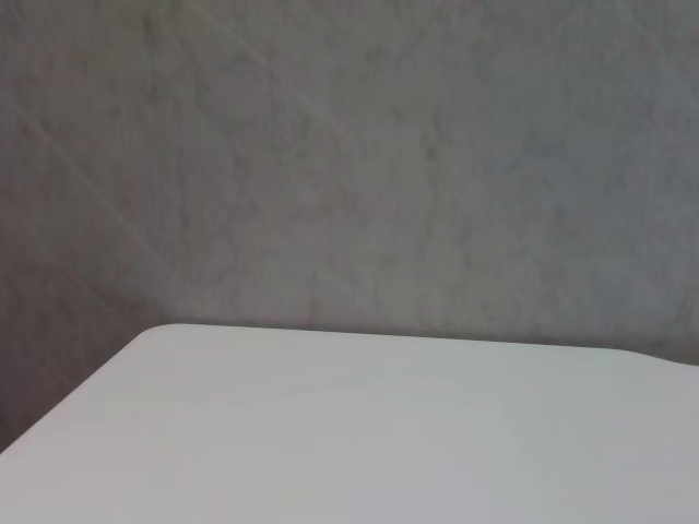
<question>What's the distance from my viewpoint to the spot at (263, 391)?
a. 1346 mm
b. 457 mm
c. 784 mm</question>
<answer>b</answer>
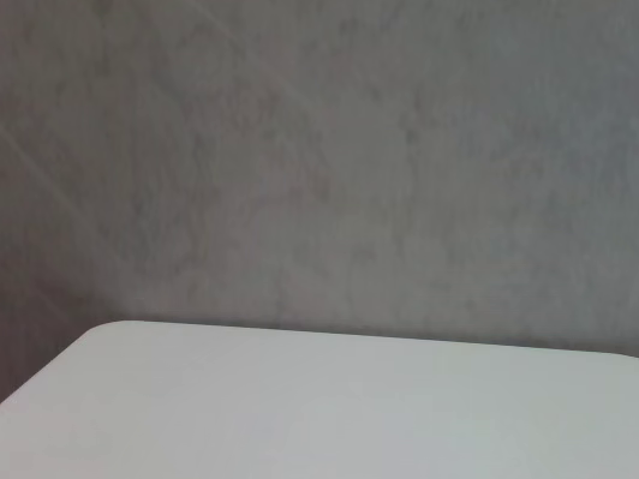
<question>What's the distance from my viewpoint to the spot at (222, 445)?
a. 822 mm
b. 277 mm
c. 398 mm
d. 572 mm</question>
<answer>c</answer>
